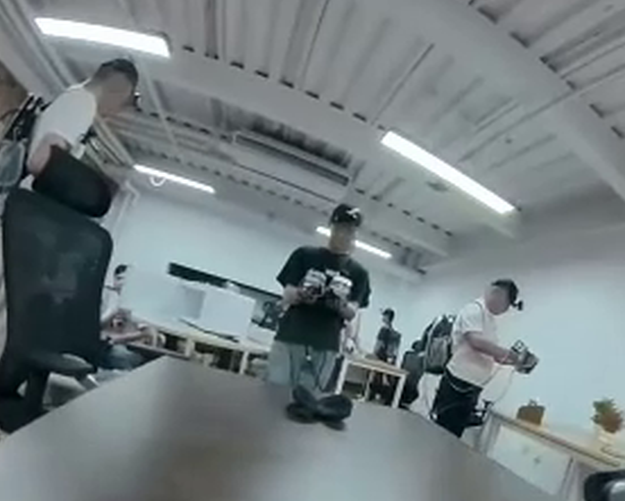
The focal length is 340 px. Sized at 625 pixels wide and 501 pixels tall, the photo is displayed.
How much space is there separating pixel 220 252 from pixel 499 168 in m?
4.296

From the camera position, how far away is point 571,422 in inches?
75.10

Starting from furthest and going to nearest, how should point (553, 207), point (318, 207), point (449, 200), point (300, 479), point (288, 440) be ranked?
point (318, 207)
point (449, 200)
point (553, 207)
point (288, 440)
point (300, 479)

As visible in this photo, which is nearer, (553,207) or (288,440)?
(288,440)

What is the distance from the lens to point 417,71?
2.621 metres

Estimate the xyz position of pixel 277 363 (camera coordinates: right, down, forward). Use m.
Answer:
(-0.200, 0.558, 1.770)

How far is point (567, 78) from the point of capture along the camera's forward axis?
188.7cm

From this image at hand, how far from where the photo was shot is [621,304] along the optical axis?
190.8cm

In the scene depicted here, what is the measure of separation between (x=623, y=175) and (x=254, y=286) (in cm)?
517.0

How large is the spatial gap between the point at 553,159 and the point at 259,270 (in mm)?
4488

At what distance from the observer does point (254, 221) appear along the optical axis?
5967 mm

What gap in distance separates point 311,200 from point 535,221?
129.49 inches

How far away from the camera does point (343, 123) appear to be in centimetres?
349.1

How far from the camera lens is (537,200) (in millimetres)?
3254

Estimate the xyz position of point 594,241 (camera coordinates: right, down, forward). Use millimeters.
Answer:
(2384, -266, 2412)

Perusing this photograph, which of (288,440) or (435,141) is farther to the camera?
(435,141)

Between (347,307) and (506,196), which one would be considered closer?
(347,307)

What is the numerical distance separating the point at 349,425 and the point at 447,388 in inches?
59.33

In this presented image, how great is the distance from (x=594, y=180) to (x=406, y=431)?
3.068m

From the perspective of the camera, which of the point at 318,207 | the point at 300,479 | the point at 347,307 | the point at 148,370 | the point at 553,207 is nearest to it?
the point at 300,479

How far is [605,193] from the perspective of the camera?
2461 mm

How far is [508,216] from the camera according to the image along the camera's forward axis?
3.615m

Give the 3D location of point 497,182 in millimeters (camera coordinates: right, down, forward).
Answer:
(1835, -825, 3382)
